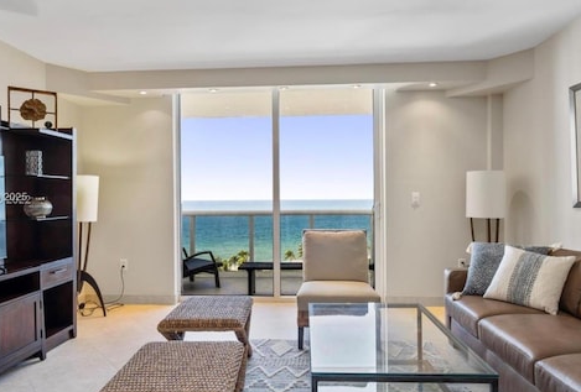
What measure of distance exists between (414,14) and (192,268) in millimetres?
3286

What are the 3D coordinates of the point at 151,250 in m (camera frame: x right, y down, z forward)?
(-1.54, 0.60, 4.48)

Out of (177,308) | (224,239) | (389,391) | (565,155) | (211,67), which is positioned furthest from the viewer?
(224,239)

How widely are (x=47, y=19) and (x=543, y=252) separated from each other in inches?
153

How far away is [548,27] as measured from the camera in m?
3.34

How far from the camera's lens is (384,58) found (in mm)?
3956

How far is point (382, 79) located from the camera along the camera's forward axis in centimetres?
412

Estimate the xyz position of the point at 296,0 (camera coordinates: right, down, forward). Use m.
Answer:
(0.03, -1.28, 2.73)

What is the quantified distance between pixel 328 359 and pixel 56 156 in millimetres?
2876

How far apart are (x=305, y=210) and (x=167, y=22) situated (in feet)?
8.14

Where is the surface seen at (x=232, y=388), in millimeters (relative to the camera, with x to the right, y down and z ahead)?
(-238, 779, 1656)

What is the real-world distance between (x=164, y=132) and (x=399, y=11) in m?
2.71

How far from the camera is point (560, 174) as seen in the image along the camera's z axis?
3479mm

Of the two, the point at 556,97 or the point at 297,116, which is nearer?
the point at 556,97

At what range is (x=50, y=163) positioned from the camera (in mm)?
3456

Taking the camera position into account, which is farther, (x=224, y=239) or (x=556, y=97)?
(x=224, y=239)

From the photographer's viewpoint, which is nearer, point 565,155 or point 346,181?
point 565,155

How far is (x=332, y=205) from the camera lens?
186 inches

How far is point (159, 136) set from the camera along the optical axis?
4486 mm

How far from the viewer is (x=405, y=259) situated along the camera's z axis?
4.51 meters

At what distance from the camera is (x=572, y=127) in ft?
10.7

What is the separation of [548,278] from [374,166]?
2.21 meters

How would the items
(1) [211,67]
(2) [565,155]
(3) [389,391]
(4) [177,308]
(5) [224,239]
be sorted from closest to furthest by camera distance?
(3) [389,391]
(4) [177,308]
(2) [565,155]
(1) [211,67]
(5) [224,239]
